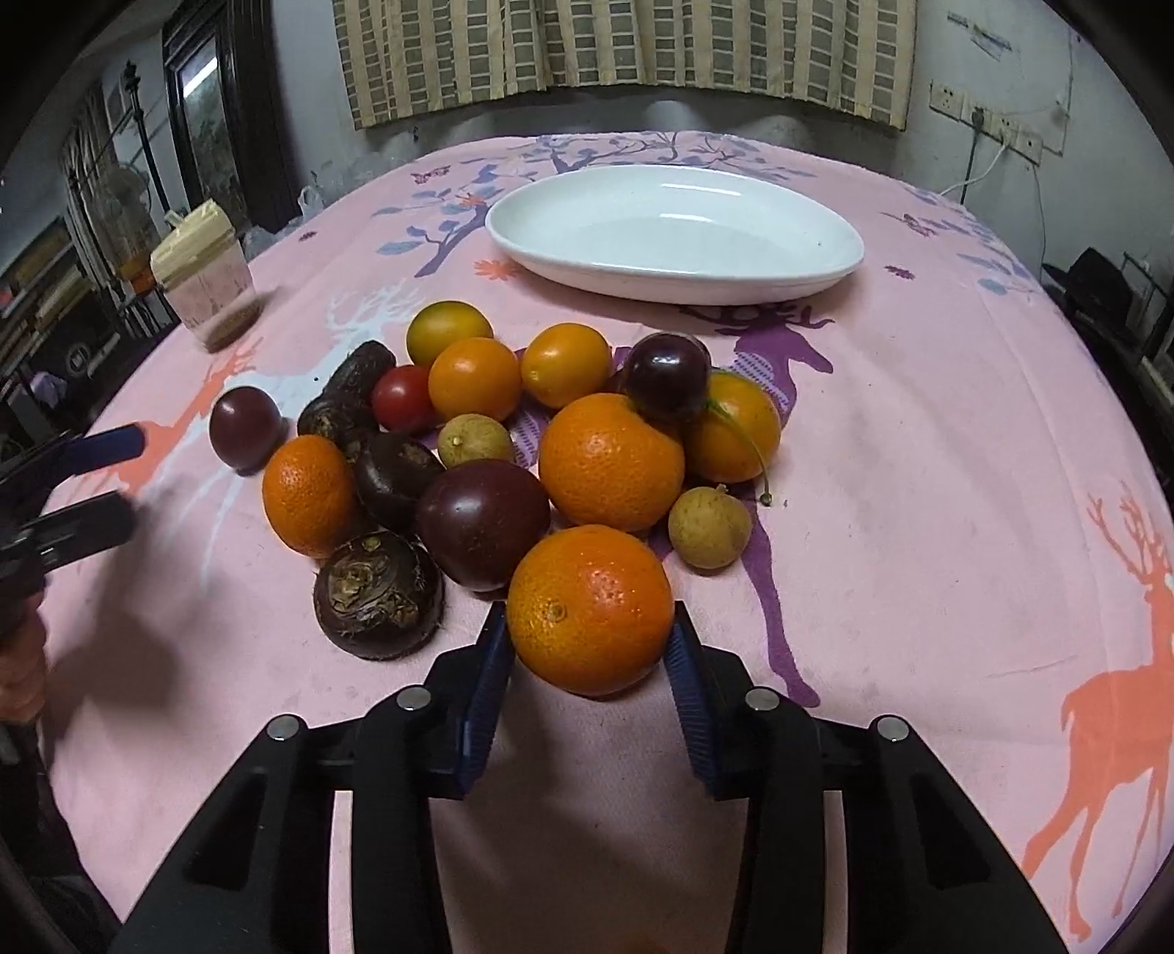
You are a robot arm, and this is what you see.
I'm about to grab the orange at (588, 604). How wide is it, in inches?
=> 1.6 inches
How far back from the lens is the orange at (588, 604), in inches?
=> 4.0 inches
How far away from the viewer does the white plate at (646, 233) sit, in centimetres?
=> 28.4 centimetres
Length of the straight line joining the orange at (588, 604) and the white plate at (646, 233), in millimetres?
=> 286 millimetres
